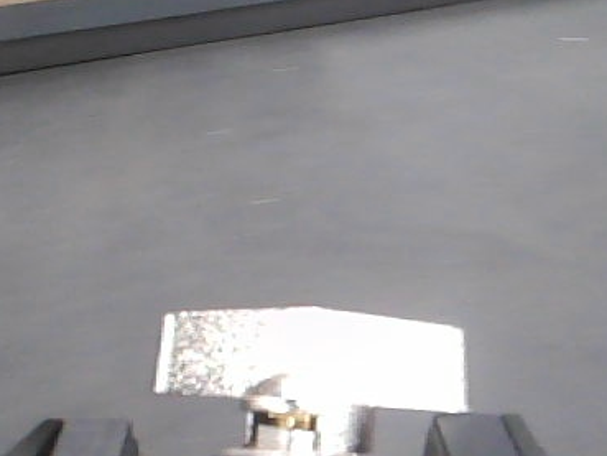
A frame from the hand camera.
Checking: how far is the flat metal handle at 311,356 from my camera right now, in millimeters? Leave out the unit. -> 142
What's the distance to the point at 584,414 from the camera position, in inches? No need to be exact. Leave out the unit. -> 21
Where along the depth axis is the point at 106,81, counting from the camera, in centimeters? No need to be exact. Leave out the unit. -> 88
